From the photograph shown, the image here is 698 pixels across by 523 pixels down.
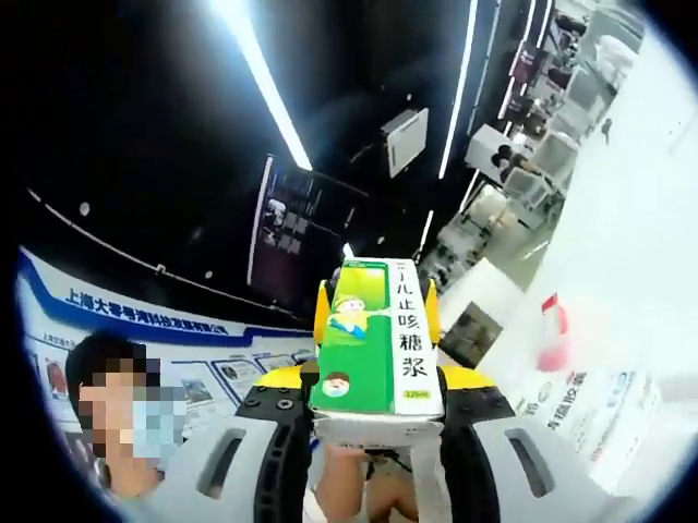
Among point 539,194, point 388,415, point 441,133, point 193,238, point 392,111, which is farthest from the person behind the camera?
point 441,133

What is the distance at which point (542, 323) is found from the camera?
31.9cm

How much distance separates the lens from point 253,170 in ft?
5.82

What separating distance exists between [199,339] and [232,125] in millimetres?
1852

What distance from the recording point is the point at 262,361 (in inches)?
89.33

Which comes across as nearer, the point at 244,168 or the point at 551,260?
the point at 551,260

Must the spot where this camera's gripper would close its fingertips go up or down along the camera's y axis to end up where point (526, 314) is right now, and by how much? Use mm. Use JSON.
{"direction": "down", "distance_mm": 47}

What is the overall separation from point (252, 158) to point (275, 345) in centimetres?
243.3

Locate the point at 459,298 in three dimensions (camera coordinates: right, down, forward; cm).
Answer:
(70.3, 26.4, 180.5)

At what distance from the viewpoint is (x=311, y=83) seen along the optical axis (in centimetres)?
160.8

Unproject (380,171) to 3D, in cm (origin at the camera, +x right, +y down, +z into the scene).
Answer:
(9.3, -146.0, 338.0)

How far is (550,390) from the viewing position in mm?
127

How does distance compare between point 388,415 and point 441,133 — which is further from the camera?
point 441,133

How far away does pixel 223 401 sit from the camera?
1.22 meters

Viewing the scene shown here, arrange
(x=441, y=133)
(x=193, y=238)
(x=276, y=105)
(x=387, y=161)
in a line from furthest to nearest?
(x=441, y=133) > (x=387, y=161) > (x=193, y=238) > (x=276, y=105)

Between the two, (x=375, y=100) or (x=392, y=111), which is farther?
(x=392, y=111)

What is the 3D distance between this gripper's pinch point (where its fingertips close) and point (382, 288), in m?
0.05

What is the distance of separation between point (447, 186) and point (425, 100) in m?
2.59

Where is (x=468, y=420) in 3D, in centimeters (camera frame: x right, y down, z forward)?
(3.2, 5.3, 6.2)

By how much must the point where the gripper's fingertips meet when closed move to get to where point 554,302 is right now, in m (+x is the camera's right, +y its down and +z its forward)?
(0.271, 0.002, 0.151)

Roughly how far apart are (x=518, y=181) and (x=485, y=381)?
115.51 inches

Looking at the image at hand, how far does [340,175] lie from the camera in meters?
2.85

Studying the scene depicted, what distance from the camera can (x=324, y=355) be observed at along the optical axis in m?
0.10

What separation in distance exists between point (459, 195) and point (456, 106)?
2328 mm

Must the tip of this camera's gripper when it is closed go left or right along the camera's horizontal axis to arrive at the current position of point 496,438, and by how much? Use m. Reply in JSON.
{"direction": "right", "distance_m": 0.025}

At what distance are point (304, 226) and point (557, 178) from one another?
2.12m

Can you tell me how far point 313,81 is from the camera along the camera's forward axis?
5.255 feet
